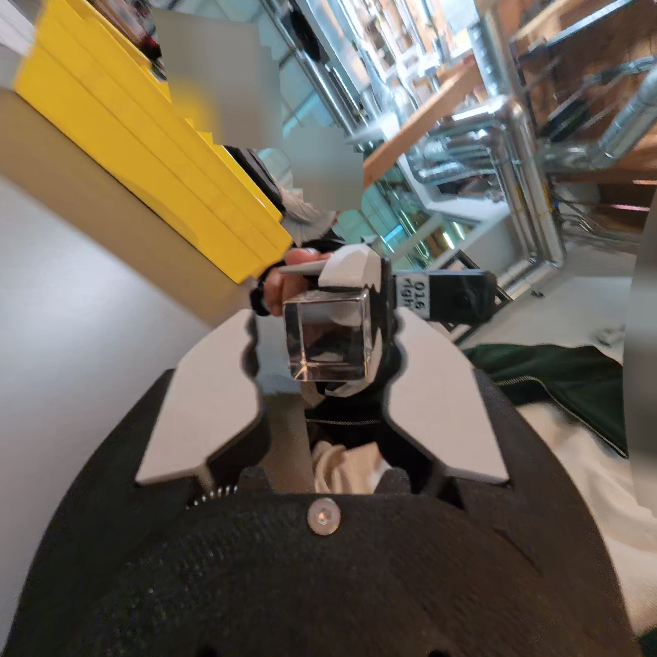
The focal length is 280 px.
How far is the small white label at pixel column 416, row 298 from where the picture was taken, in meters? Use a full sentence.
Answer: In camera coordinates, the small white label at pixel column 416, row 298 has a depth of 0.25 m.
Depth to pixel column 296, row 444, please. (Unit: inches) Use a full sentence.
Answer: The camera sees pixel column 296, row 444 at a depth of 10 in.
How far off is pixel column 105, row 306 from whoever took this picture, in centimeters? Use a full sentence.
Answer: Pixel column 105, row 306 sits 17 cm from the camera.
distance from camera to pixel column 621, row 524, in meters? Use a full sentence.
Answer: Pixel column 621, row 524 is at a depth of 0.24 m.
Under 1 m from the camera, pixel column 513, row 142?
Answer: no
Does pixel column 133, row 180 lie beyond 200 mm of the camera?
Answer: yes
